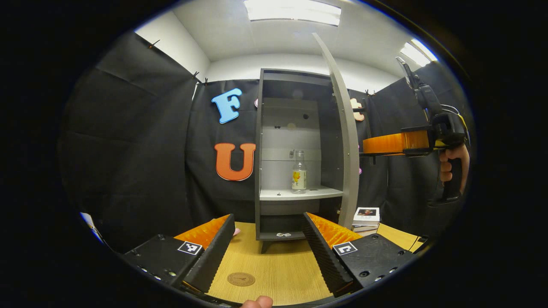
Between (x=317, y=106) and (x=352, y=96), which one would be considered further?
(x=352, y=96)

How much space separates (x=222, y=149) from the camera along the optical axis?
857 mm

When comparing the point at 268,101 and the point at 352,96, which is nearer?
the point at 268,101

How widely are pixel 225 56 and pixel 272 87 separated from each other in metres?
1.853

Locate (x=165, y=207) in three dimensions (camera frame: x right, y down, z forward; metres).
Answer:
(-0.743, 0.405, 0.671)

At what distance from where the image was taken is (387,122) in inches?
34.62

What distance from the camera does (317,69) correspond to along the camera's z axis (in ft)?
4.377

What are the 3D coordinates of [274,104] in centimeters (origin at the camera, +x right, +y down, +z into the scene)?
(0.9, -28.4, 61.8)

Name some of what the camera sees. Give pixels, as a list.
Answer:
- cabinet door [349,141]

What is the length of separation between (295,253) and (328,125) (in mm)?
683

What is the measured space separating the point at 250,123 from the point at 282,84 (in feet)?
1.464

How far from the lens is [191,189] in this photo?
0.818 meters

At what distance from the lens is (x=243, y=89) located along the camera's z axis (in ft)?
3.041

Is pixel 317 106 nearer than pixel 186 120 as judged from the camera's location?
Yes

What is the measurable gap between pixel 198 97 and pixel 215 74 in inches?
33.51

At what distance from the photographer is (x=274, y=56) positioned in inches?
55.08

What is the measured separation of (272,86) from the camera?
1.674ft

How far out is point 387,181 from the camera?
0.902 m
